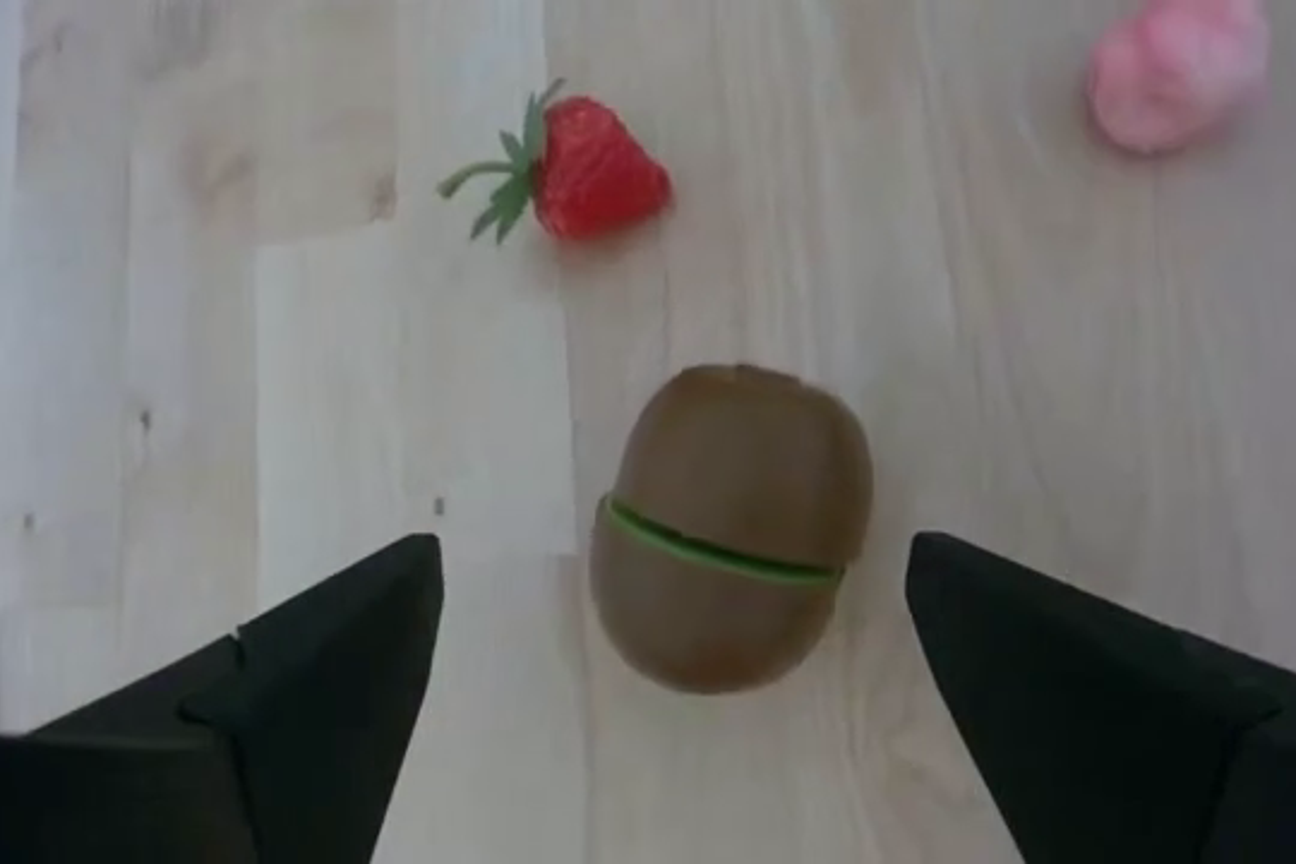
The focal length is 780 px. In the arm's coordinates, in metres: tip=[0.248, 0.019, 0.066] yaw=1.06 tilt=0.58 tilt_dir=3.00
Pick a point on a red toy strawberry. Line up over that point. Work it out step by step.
Red toy strawberry: pixel (582, 166)
Spot straight below the gripper: (710, 577)
Offset right in the image ≈ -0.030 m
Offset up in the image ≈ 0.096 m
Image right, in the arm's axes = (cos(yaw), sin(yaw)) = (cos(1.06), sin(1.06)) = (0.489, 0.872)
Image up, in the arm's axes = (-sin(yaw), cos(yaw)) = (-0.872, 0.489)
Move = offset right × image right + offset up × image up = -0.030 × (0.489, 0.872) + 0.096 × (-0.872, 0.489) = (-0.098, 0.021) m
Target = tip + move = (0.248, 0.019) + (-0.098, 0.021) = (0.150, 0.040) m
Length of the move = √((-0.098)² + 0.021²) = 0.100 m
Already lined up (within 0.02 m)? 0.100 ≥ 0.02, so no
